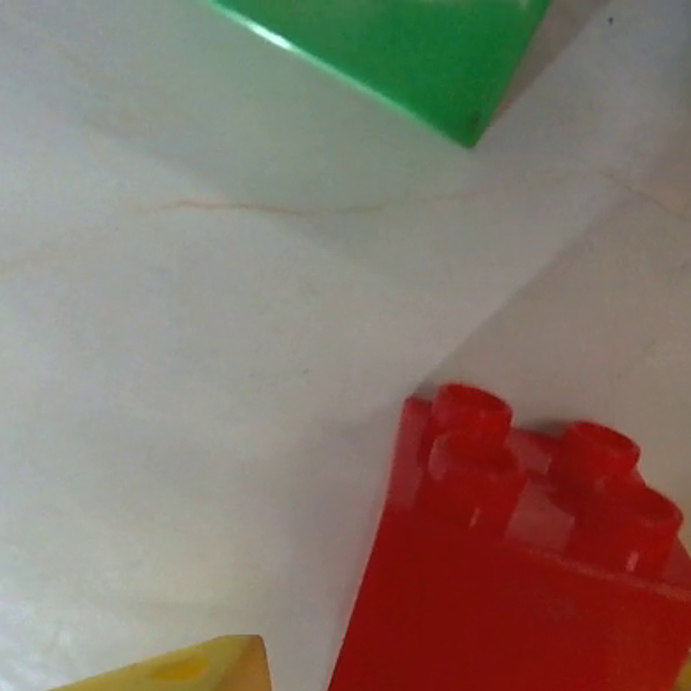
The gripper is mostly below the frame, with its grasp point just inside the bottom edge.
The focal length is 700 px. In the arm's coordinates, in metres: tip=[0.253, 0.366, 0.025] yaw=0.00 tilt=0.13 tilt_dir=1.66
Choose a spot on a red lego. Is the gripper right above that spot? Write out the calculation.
Red lego: pixel (533, 603)
Spot straight below the gripper: (440, 670)
Gap right in the image ≈ 0.009 m
Gap up in the image ≈ 0.024 m
Image right, in the arm's axes = (cos(yaw), sin(yaw)) = (cos(0.00), sin(0.00)) = (1.000, 0.000)
Image up, in the arm's axes = (-sin(yaw), cos(yaw)) = (0.000, 1.000)
Move = gap right × image right + gap up × image up = 0.009 × (1.000, 0.000) + 0.024 × (0.000, 1.000) = (0.009, 0.024) m
Target = tip + move = (0.253, 0.366) + (0.009, 0.024) = (0.262, 0.390) m
Distance to move = √(0.009² + 0.024²) = 0.026 m
Lined up (within 0.02 m)? 0.026 ≥ 0.02, so no
